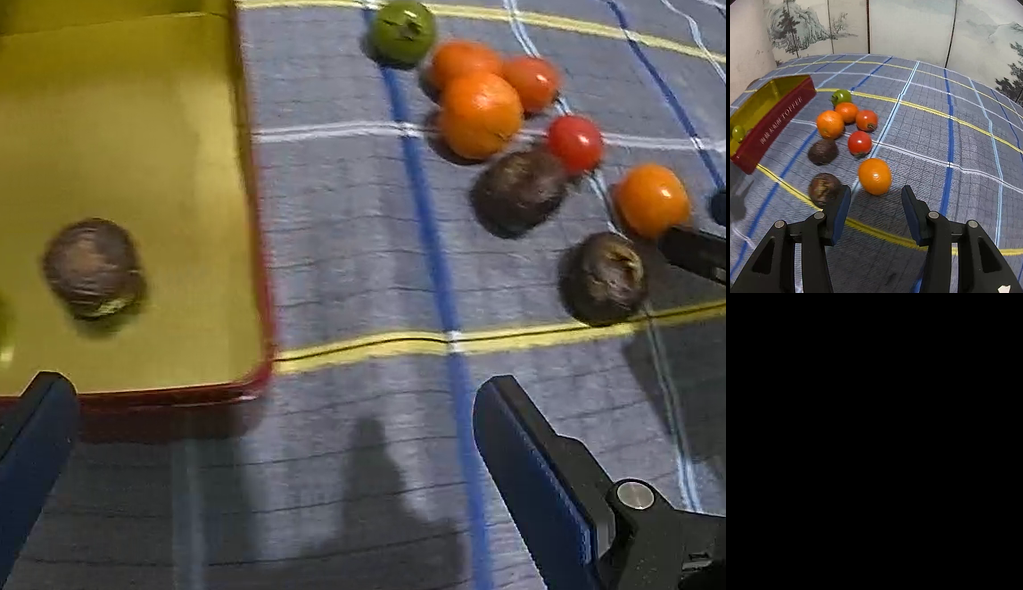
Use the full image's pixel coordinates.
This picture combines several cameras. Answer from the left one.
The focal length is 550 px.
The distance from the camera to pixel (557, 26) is 13.2 inches.
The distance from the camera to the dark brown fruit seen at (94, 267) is 6.8 inches.
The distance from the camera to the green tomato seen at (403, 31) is 10.1 inches.
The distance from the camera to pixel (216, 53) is 10.3 inches.
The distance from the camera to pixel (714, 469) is 8.0 inches.
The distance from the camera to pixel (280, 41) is 10.9 inches.
